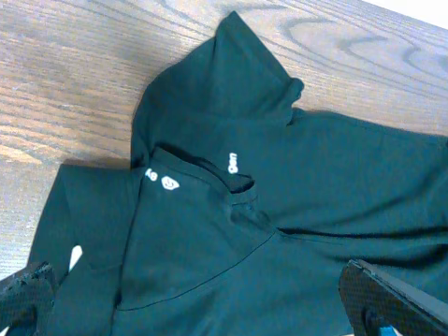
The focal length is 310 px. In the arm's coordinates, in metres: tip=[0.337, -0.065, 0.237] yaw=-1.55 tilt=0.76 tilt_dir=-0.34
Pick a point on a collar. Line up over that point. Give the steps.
Collar: pixel (199, 174)
Going straight down, the gripper lands at: (125, 254)
Gap right in the picture ≈ 0.075 m
Gap up in the picture ≈ 0.087 m
Picture right, in the arm's axes = (cos(yaw), sin(yaw)) = (cos(-1.55), sin(-1.55)) = (0.021, -1.000)
Picture up, in the arm's axes = (-sin(yaw), cos(yaw)) = (1.000, 0.021)
Move = gap right * picture right + gap up * picture up = 0.075 * (0.021, -1.000) + 0.087 * (1.000, 0.021) = (0.089, -0.073) m
Goal = tip + move = (0.337, -0.065) + (0.089, -0.073) = (0.426, -0.138) m
Length of the move = sqrt(0.089^2 + (-0.073)^2) = 0.115 m
Lined up already (within 0.02 m)? 0.115 >= 0.02, so no
